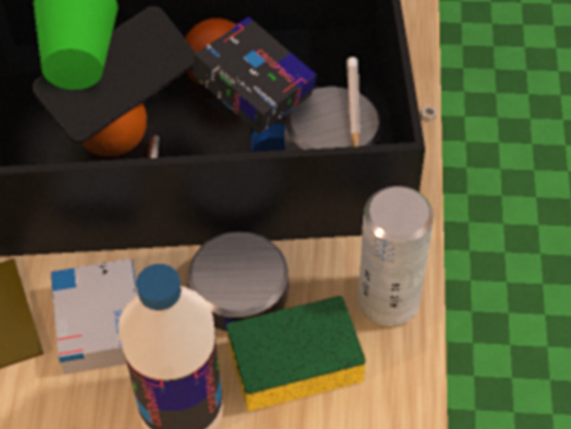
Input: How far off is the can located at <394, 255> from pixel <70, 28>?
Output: 34.4 centimetres.
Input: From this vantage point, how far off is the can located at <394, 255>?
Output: 91.2 centimetres.
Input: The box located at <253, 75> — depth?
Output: 102.2 centimetres.
